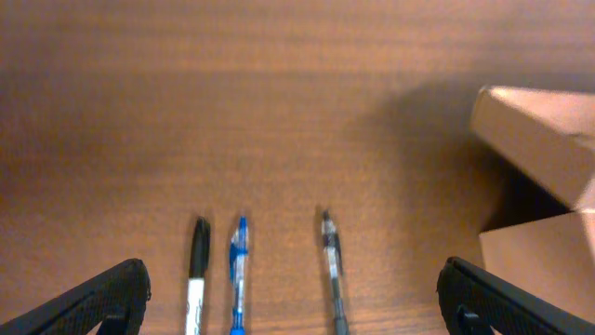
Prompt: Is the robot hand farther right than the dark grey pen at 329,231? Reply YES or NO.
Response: NO

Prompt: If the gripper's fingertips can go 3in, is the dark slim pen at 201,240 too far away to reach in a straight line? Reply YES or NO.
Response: YES

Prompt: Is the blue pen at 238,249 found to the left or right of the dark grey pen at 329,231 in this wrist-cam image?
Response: left

